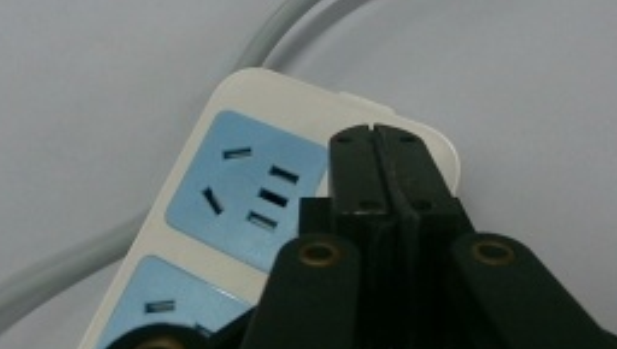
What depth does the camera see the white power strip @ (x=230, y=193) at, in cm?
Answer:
13.5 centimetres
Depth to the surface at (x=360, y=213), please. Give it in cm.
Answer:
7.9 centimetres
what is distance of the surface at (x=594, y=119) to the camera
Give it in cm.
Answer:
14.9 centimetres
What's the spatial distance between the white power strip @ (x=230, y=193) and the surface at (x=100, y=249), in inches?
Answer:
2.3 inches
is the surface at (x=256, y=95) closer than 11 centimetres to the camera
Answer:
No
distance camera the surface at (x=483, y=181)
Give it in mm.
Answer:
151 millimetres
